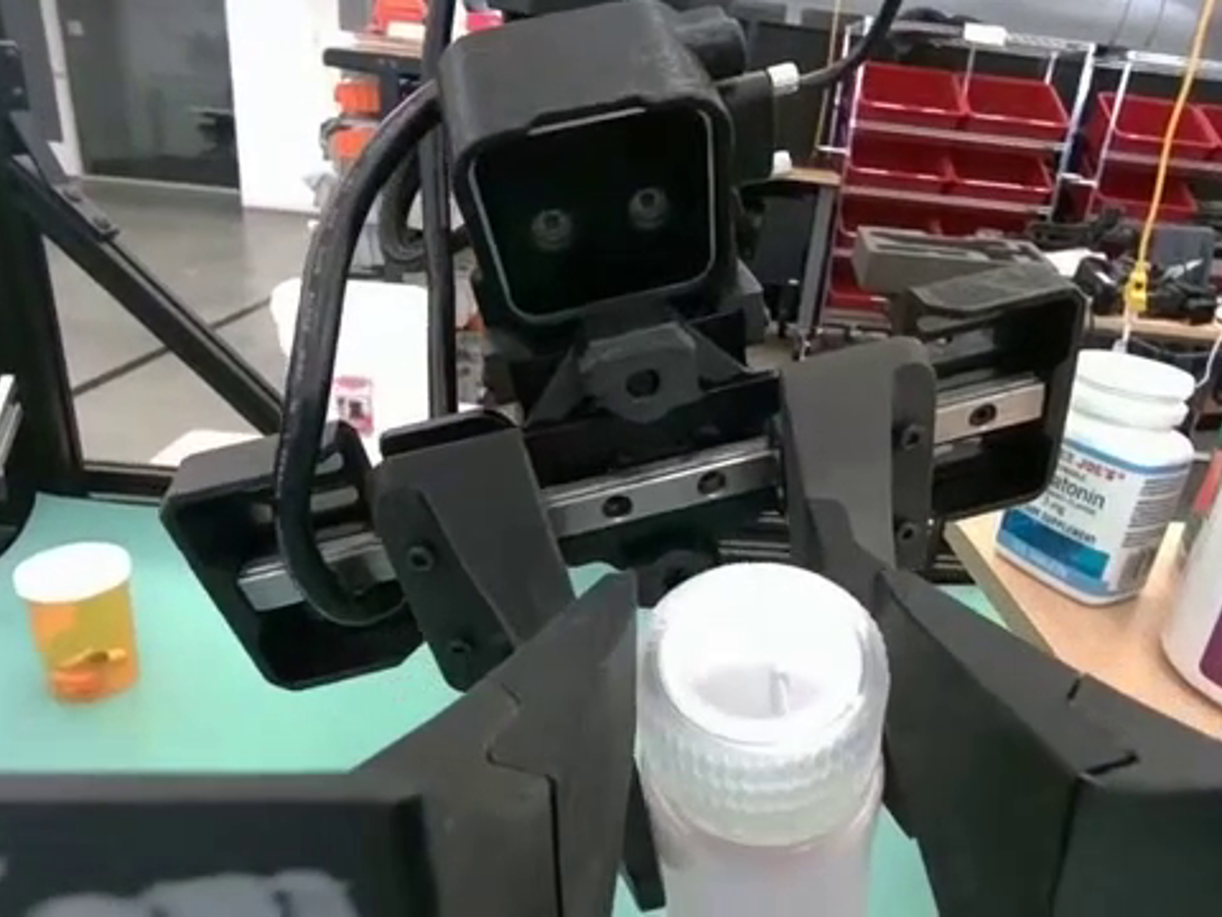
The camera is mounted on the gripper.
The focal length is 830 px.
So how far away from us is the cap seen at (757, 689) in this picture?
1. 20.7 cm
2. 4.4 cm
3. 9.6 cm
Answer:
3
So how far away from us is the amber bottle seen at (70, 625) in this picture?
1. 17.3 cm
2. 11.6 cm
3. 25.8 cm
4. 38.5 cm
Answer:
4
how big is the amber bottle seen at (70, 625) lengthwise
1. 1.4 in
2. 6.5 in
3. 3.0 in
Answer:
3
